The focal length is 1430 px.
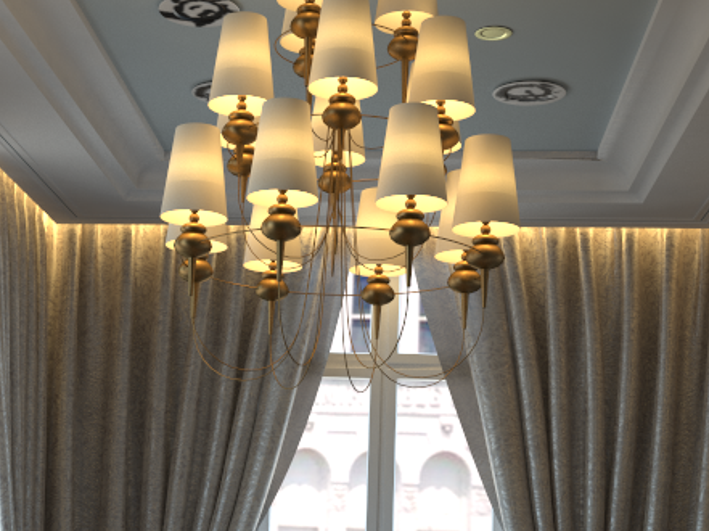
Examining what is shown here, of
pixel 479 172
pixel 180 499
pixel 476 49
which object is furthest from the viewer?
pixel 180 499

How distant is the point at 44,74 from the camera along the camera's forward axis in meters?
7.83

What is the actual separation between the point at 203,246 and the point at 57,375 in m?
5.53

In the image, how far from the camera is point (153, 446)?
1040 cm

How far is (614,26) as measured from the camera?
7658mm

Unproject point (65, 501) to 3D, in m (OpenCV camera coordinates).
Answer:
(-2.14, 1.74, 10.33)

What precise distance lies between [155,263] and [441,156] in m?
6.03

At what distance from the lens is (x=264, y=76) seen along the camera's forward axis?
554cm

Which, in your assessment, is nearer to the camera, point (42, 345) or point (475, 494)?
point (42, 345)

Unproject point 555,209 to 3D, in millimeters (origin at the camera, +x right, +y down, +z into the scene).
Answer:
(1387, -376, 10211)

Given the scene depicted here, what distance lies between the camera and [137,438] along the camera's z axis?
10.7m

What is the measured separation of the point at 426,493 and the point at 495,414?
23.0 ft

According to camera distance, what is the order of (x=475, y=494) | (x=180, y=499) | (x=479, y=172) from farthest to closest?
(x=475, y=494), (x=180, y=499), (x=479, y=172)

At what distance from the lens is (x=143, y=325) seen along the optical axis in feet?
35.6

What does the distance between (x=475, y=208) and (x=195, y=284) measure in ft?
3.96

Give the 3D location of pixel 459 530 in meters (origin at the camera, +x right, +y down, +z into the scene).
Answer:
(1.24, 3.15, 16.98)

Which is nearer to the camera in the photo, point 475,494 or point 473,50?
point 473,50

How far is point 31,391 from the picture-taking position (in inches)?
394

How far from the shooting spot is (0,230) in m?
9.38

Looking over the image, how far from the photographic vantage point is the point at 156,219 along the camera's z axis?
10.7 metres

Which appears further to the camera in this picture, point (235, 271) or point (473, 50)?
point (235, 271)

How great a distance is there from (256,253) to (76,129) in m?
2.96

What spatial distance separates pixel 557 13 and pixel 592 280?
11.3 ft
